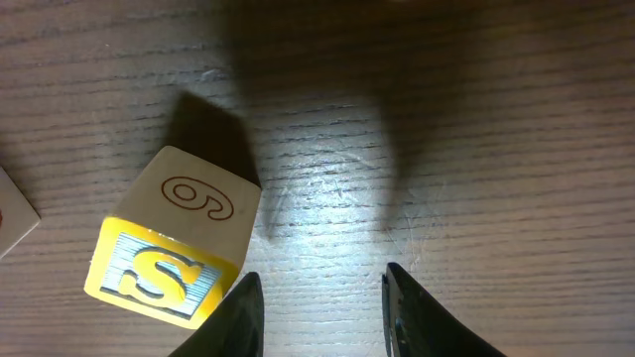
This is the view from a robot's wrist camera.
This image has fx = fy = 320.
[INFO] finger alignment to the yellow-faced block: 3 centimetres to the left; 3 centimetres up
[INFO] the yellow-faced block camera depth: 7 centimetres
